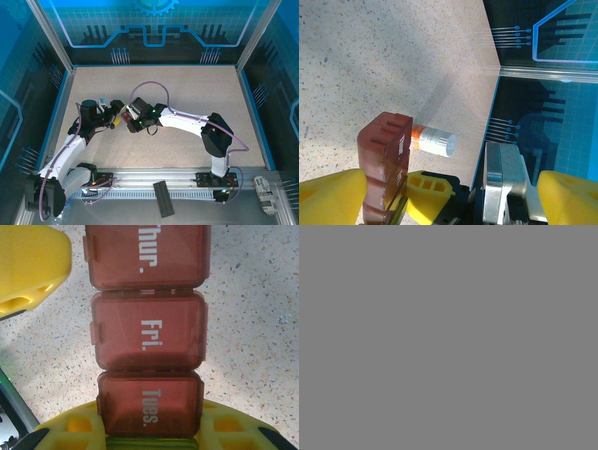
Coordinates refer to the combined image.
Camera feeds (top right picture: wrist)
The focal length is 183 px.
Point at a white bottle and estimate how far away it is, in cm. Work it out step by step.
Pixel: (434, 140)
Opposite edges: (430, 152), (436, 128)
Size in the image = sqrt((436 - 430)**2 + (152 - 128)**2) = 25 px
True size ~ 4.3 cm
Depth = focal length * true size / size in the image = 183 * 4.3 / 25 = 31.5 cm
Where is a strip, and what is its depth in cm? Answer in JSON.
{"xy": [385, 159], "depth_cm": 9.8}
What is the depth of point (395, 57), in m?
0.279
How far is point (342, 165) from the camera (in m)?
0.229
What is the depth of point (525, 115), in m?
0.831
